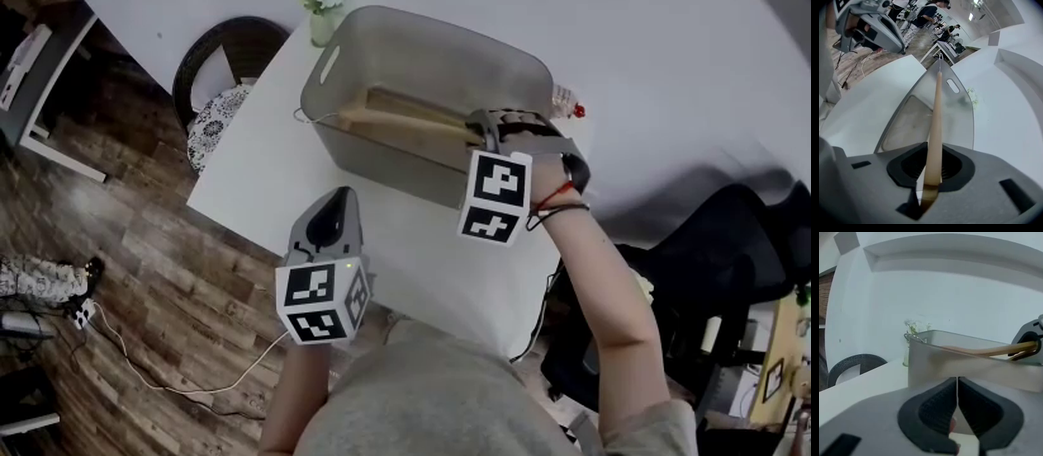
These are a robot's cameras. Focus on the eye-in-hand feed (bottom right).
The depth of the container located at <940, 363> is 18.7 cm.
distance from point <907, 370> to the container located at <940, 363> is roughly 38.7 cm
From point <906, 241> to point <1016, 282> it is 70.6 cm.
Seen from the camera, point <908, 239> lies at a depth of 41.9 cm.
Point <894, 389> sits 38.7 cm from the camera.
